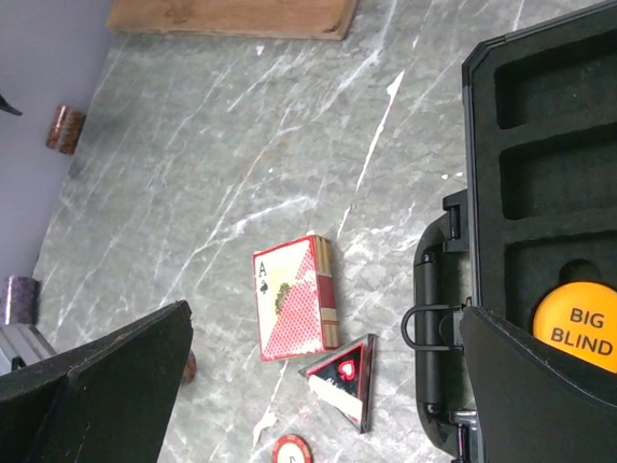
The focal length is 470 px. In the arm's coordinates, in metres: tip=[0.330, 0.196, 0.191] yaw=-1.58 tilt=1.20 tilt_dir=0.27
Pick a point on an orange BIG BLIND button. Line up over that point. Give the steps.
Orange BIG BLIND button: pixel (586, 318)
Spot straight below the gripper: (499, 341)
Error right in the image ≈ 0.055 m
Error up in the image ≈ 0.008 m
Image right, in the arm's axes = (cos(yaw), sin(yaw)) = (cos(-1.58), sin(-1.58)) = (-0.009, -1.000)
Image up, in the arm's axes = (-sin(yaw), cos(yaw)) = (1.000, -0.009)
Move = error right * image right + error up * image up = 0.055 * (-0.009, -1.000) + 0.008 * (1.000, -0.009) = (0.008, -0.055) m
Target = tip + move = (0.330, 0.196) + (0.008, -0.055) = (0.338, 0.141) m
Length of the move = sqrt(0.008^2 + (-0.055)^2) = 0.056 m
Lined up to begin with (within 0.02 m)? 0.056 >= 0.02, so no
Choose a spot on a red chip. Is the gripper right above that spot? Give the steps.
Red chip: pixel (291, 458)
Spot straight below the gripper: (499, 341)
Error right in the image ≈ -0.169 m
Error up in the image ≈ -0.086 m
Image right, in the arm's axes = (cos(yaw), sin(yaw)) = (cos(-1.58), sin(-1.58)) = (-0.009, -1.000)
Image up, in the arm's axes = (-sin(yaw), cos(yaw)) = (1.000, -0.009)
Move = error right * image right + error up * image up = -0.169 * (-0.009, -1.000) + (-0.086) * (1.000, -0.009) = (-0.084, 0.170) m
Target = tip + move = (0.330, 0.196) + (-0.084, 0.170) = (0.246, 0.366) m
Length of the move = sqrt((-0.084)^2 + 0.170^2) = 0.190 m
Lined up (within 0.02 m)? 0.190 >= 0.02, so no
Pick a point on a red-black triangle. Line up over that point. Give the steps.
Red-black triangle: pixel (341, 368)
Spot straight below the gripper: (499, 341)
Error right in the image ≈ -0.116 m
Error up in the image ≈ -0.017 m
Image right, in the arm's axes = (cos(yaw), sin(yaw)) = (cos(-1.58), sin(-1.58)) = (-0.009, -1.000)
Image up, in the arm's axes = (-sin(yaw), cos(yaw)) = (1.000, -0.009)
Move = error right * image right + error up * image up = -0.116 * (-0.009, -1.000) + (-0.017) * (1.000, -0.009) = (-0.016, 0.116) m
Target = tip + move = (0.330, 0.196) + (-0.016, 0.116) = (0.314, 0.312) m
Length of the move = sqrt((-0.016)^2 + 0.116^2) = 0.117 m
Lined up to begin with (within 0.02 m)? 0.117 >= 0.02, so no
